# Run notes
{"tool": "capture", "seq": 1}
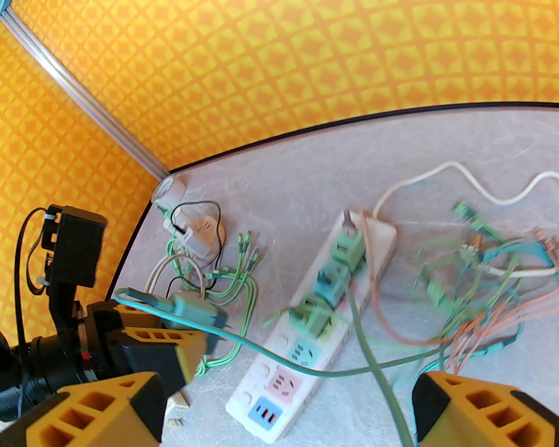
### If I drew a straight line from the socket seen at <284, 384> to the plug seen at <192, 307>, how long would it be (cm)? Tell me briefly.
Looks like 17.4 cm.

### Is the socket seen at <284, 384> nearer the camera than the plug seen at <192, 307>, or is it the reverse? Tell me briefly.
The plug is nearer the lens.

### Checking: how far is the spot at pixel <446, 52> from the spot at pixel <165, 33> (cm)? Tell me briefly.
That's roughly 54.3 cm.

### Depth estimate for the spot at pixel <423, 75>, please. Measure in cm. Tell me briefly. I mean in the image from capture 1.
41.0 cm.

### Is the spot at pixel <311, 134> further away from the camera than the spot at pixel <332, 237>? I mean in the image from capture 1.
yes

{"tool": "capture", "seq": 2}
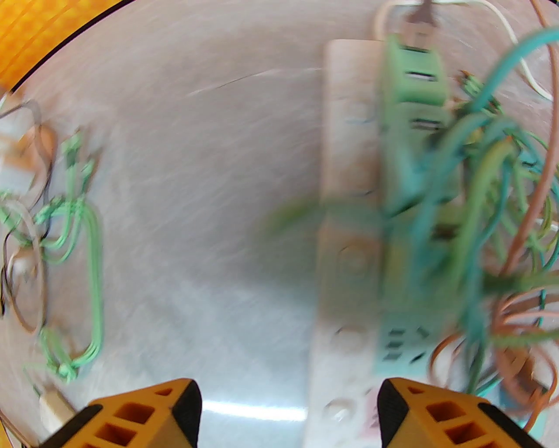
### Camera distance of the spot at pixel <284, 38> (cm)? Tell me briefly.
Roughly 20.5 cm from the viewpoint.

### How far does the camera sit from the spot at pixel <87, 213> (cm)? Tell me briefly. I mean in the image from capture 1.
Roughly 15.2 cm.

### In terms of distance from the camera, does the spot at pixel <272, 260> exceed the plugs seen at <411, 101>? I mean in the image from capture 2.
yes

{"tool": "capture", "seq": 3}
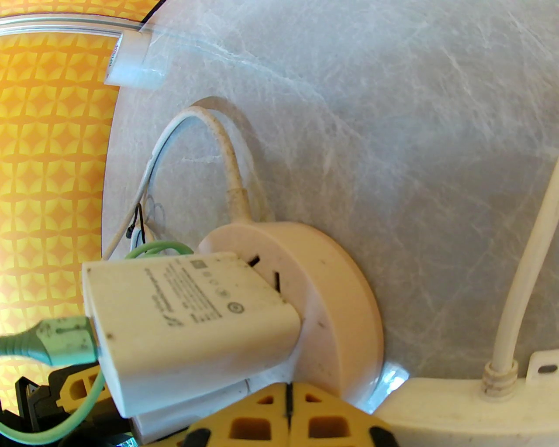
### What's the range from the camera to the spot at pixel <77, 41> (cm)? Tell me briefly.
Depth: 34.9 cm.

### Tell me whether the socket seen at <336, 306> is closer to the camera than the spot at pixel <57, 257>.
yes

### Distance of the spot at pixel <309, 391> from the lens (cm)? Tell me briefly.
About 8.1 cm.

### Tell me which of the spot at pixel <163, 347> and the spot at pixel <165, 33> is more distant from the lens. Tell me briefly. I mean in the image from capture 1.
the spot at pixel <165, 33>

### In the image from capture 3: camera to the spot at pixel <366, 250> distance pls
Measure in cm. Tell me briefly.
Around 10.8 cm.

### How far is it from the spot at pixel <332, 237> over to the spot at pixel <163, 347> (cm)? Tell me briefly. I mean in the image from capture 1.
About 27.7 cm.

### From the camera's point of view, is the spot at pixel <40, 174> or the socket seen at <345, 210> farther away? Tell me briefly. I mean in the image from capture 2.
The spot at pixel <40, 174> is farther.

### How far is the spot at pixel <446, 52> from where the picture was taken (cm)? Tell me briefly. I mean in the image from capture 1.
That's 35.0 cm.

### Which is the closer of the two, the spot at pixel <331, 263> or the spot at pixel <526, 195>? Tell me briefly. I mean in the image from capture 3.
Going with the spot at pixel <526, 195>.

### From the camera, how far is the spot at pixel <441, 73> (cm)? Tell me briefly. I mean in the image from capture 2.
Somewhere near 10.0 cm.

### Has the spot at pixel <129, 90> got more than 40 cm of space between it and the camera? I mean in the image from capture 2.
no

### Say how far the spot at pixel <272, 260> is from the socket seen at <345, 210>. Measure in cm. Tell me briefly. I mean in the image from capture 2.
Roughly 6.0 cm.

